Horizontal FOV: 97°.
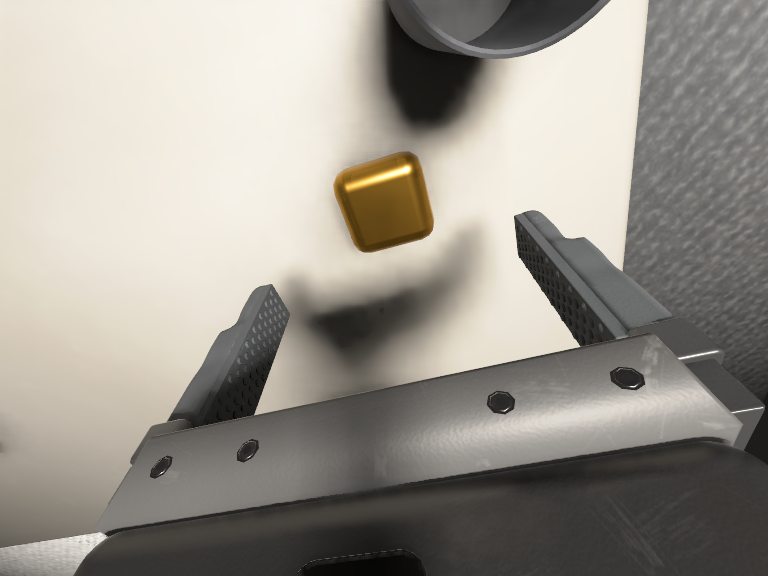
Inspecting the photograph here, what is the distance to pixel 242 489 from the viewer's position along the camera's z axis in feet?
0.201

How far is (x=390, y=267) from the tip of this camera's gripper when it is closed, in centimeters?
8.4

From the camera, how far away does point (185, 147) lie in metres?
0.193

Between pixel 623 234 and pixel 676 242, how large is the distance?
1.118 m

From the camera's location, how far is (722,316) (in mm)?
1215

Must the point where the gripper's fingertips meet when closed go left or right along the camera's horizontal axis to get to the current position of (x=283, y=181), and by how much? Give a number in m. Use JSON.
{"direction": "left", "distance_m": 0.064}

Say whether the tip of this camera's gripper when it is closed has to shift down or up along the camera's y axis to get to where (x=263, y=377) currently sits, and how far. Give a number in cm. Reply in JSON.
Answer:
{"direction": "down", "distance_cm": 4.3}

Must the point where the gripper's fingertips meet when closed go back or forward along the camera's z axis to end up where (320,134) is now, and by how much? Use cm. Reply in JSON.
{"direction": "forward", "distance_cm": 3.5}

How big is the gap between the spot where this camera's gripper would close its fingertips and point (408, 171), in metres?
0.059

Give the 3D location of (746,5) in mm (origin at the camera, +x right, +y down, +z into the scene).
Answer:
(783, -610, 728)

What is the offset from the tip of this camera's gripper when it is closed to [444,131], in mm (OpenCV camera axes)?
(30, -79, 34)

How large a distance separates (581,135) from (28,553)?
4.079 metres

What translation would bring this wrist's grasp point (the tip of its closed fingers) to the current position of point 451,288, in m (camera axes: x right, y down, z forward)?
(0.046, 0.009, 0.094)

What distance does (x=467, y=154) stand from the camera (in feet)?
0.640

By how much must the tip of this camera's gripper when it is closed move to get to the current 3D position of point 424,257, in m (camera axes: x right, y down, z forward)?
(0.025, -0.013, 0.079)

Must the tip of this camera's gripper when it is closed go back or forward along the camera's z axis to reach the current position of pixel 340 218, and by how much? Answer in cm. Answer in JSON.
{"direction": "forward", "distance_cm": 6.3}

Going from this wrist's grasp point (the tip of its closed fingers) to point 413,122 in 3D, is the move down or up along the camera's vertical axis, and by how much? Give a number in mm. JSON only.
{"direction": "up", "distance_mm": 82}

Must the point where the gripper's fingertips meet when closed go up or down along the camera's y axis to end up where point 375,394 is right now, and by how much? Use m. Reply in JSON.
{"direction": "down", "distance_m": 0.031}

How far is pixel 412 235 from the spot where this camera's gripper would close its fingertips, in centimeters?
5.1

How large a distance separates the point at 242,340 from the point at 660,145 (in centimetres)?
116.1
